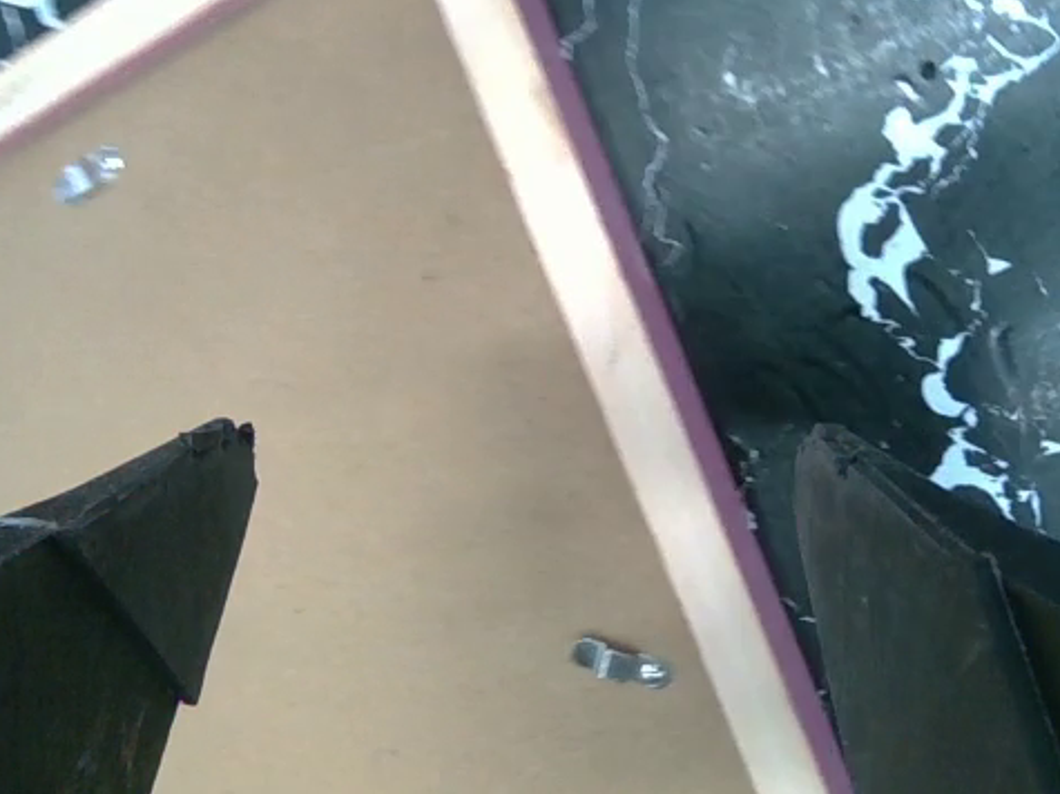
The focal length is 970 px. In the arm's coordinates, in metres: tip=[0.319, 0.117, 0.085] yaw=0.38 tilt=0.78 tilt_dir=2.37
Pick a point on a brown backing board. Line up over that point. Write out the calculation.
Brown backing board: at (311, 282)
Where the gripper would land: (624, 371)
Offset right in the picture ≈ -0.082 m
Offset up in the picture ≈ 0.015 m
Picture right, in the arm's axes = (cos(yaw), sin(yaw)) = (cos(0.38), sin(0.38)) = (0.929, 0.371)
Picture up, in the arm's axes = (-sin(yaw), cos(yaw)) = (-0.371, 0.929)
Move = offset right * picture right + offset up * picture up = -0.082 * (0.929, 0.371) + 0.015 * (-0.371, 0.929) = (-0.082, -0.016) m
New position = tip + move = (0.319, 0.117) + (-0.082, -0.016) = (0.237, 0.101) m
Distance to move = sqrt((-0.082)^2 + (-0.016)^2) = 0.084 m
Lined up before the move (within 0.02 m)? 0.084 >= 0.02, so no
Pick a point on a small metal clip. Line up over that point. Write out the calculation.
Small metal clip: at (621, 665)
Where the gripper would land: (624, 371)
Offset right in the picture ≈ -0.003 m
Offset up in the picture ≈ -0.072 m
Picture right, in the arm's axes = (cos(yaw), sin(yaw)) = (cos(0.38), sin(0.38)) = (0.929, 0.371)
Picture up, in the arm's axes = (-sin(yaw), cos(yaw)) = (-0.371, 0.929)
Move = offset right * picture right + offset up * picture up = -0.003 * (0.929, 0.371) + (-0.072) * (-0.371, 0.929) = (0.024, -0.068) m
New position = tip + move = (0.319, 0.117) + (0.024, -0.068) = (0.343, 0.049) m
Distance to move = sqrt(0.024^2 + (-0.068)^2) = 0.072 m
Lined up before the move (within 0.02 m)? 0.072 >= 0.02, so no
